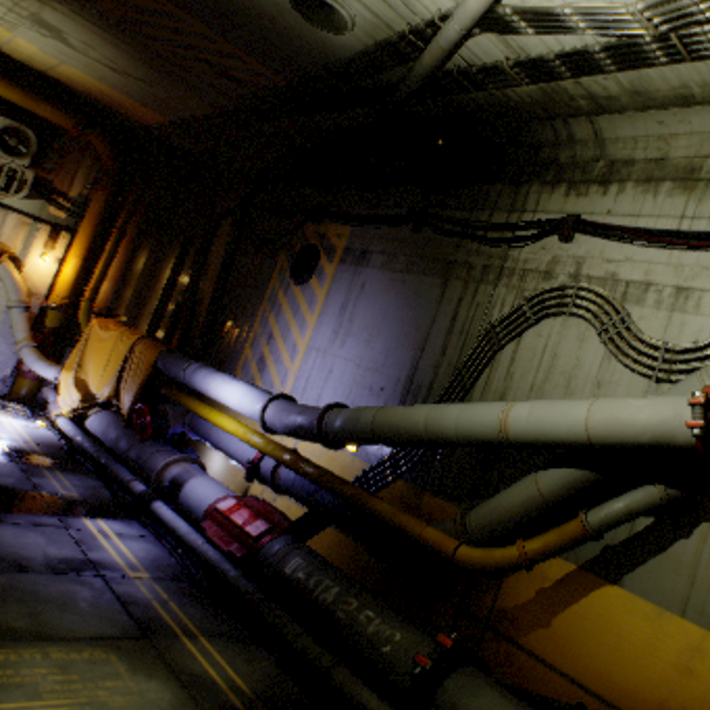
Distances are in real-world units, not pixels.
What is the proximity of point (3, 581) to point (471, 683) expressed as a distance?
478 cm

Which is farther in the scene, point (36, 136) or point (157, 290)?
point (157, 290)

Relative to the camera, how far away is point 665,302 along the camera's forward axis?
22.6ft

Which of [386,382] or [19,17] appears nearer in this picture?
[386,382]

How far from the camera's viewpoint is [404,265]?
34.9 ft

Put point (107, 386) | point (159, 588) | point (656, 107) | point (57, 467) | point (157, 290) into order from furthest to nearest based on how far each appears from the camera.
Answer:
point (157, 290) → point (107, 386) → point (57, 467) → point (159, 588) → point (656, 107)

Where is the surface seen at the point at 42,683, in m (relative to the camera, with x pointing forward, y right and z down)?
(5.84, -2.38, 2.59)

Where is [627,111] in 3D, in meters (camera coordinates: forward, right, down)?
(7.50, 3.29, -2.94)

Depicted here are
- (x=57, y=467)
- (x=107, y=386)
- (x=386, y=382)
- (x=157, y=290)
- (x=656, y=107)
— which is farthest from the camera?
(x=157, y=290)

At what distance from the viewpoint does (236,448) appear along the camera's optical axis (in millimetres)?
11381

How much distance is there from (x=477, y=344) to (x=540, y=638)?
369 centimetres

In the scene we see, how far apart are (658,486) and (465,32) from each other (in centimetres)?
505

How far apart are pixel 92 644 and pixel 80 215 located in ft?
42.6

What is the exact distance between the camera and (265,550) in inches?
357

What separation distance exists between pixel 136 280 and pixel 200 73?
6774 mm

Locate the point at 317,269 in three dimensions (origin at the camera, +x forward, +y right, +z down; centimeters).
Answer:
(1260, -59, -159)

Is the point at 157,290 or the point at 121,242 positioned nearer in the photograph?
the point at 121,242

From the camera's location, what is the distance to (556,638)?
6.81 meters

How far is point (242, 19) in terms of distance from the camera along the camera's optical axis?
9.40m

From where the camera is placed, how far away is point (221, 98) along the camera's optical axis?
1302 centimetres

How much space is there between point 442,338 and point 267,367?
4447mm

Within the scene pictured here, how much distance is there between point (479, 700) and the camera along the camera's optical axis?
19.7 ft

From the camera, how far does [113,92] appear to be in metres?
15.5
